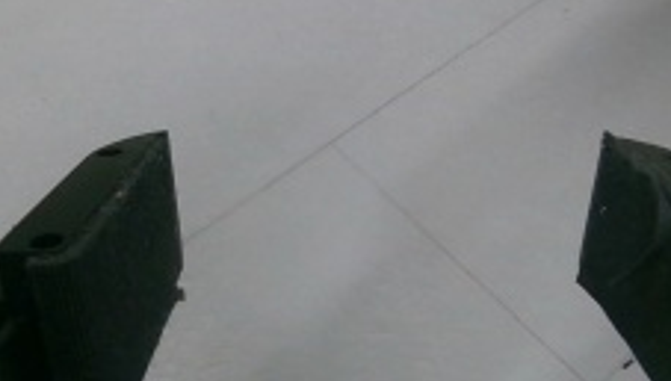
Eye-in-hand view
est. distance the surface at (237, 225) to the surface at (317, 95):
4.8 cm
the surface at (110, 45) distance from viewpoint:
19.4 cm
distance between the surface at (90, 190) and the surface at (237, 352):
6.5 cm
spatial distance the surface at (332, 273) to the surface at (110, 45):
9.9 cm
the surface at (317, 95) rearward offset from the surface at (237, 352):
4.4 cm
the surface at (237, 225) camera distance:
16.1 cm
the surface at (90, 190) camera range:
9.1 cm
